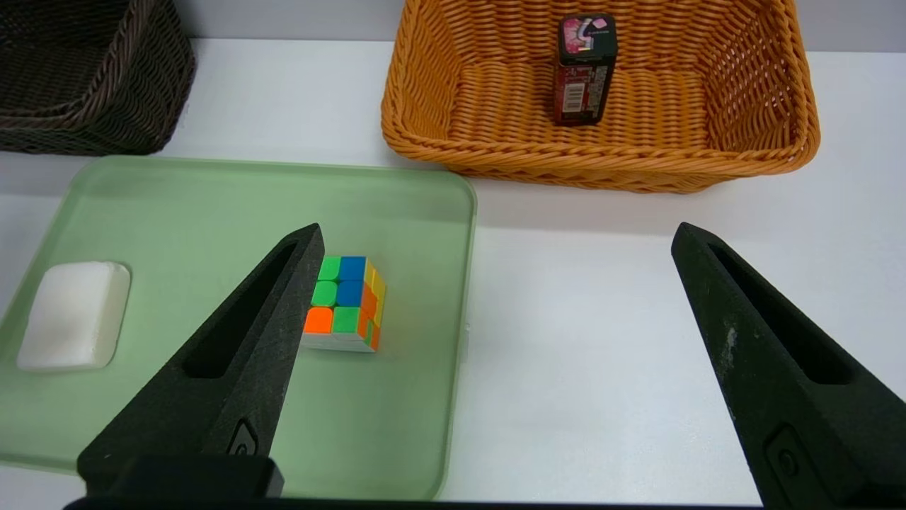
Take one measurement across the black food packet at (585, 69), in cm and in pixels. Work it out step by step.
True size ≈ 4.2 cm
Opposite edges: (556, 68), (613, 71)
Apparent size = √((613 − 556)² + (71 − 68)²) = 57 px
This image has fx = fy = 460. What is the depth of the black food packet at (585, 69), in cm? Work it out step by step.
Depth = focal length × true size ÷ apparent size = 460 × 4.2 ÷ 57 = 33.9 cm
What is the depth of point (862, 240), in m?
0.357
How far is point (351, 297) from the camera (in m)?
0.311
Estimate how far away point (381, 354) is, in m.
0.352
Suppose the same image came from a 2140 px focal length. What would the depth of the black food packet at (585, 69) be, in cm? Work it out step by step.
Depth = focal length × true size ÷ apparent size = 2140 × 4.2 ÷ 57 = 157.7 cm
